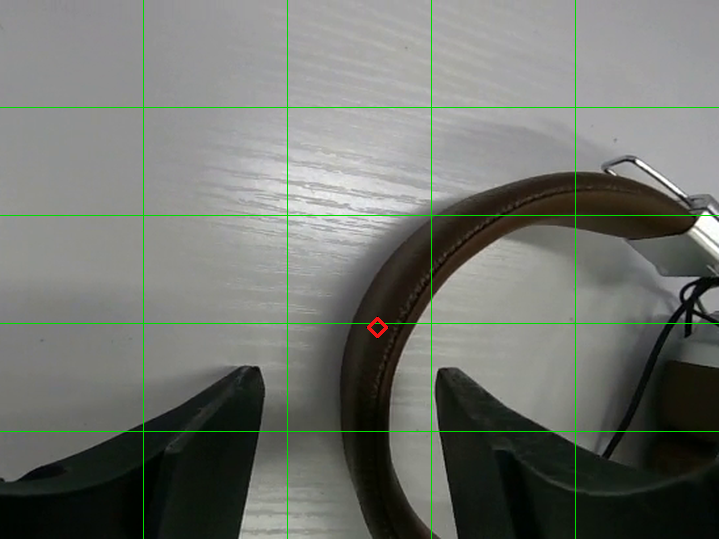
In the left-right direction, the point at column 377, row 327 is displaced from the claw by 9 mm right.
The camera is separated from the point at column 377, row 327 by 137 mm.
